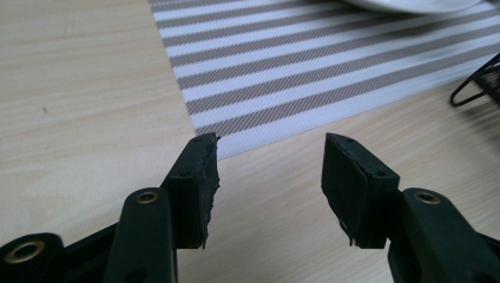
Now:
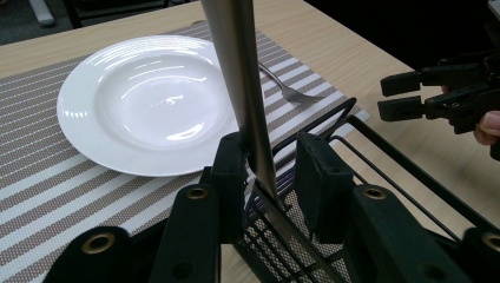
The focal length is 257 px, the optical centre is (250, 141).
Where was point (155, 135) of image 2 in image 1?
out of view
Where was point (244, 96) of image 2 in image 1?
moved
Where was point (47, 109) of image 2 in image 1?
out of view
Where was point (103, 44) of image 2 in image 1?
out of view
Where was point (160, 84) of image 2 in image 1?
out of view
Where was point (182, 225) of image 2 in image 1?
on the gripper
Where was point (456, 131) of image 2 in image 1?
out of view
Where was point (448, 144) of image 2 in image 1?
out of view
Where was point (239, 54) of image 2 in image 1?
moved
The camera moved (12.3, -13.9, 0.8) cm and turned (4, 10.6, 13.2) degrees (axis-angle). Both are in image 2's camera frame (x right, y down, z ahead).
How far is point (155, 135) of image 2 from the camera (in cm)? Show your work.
In image 1: out of view, so can't triangulate
Depth ≈ 27.5 cm
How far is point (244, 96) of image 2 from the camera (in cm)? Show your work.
In image 1: it moved, so can't triangulate
Depth ≈ 6.0 cm
